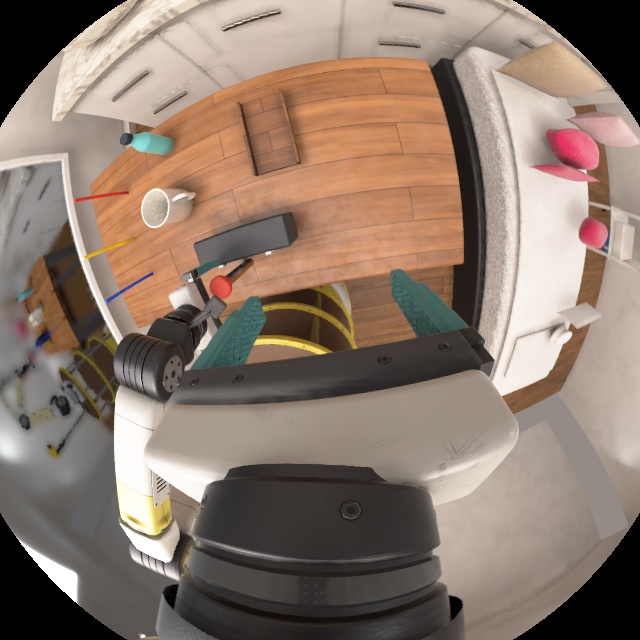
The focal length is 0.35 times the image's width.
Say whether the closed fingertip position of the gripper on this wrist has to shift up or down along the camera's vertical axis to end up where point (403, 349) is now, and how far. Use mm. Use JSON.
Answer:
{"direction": "down", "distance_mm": 30}

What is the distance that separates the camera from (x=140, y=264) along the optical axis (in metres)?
0.58

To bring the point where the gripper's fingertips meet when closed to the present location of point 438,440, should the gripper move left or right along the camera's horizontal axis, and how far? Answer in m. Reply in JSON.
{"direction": "right", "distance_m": 0.021}

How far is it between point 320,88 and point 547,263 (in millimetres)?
1204

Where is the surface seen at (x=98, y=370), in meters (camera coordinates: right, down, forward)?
(-1.121, 0.256, 0.725)

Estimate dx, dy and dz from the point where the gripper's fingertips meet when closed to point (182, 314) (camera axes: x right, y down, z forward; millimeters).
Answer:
(-196, 13, 90)

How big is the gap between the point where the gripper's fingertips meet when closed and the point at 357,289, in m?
1.33

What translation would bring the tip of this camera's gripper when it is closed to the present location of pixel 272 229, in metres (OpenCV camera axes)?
(-0.099, -0.159, 0.232)

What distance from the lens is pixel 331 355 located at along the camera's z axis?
7.6cm

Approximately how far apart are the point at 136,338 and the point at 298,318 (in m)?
0.64

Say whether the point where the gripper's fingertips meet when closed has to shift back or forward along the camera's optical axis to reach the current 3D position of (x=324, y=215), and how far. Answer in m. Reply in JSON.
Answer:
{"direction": "forward", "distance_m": 0.333}

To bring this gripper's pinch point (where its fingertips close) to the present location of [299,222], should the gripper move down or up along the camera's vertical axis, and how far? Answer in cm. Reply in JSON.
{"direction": "up", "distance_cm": 22.4}

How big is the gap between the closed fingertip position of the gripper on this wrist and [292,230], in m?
0.34

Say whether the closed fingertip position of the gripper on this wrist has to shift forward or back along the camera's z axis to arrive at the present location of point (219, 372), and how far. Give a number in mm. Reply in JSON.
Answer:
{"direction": "back", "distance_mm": 105}

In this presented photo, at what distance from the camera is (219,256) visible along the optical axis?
444 mm

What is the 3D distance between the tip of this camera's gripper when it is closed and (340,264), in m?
0.42

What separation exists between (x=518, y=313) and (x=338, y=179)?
3.463 feet

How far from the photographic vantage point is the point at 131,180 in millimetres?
437

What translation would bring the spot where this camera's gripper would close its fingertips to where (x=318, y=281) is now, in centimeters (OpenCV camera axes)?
(-0.8, -8.4, 41.9)

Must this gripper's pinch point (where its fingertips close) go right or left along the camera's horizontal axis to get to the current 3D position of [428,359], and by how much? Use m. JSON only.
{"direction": "right", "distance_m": 0.029}
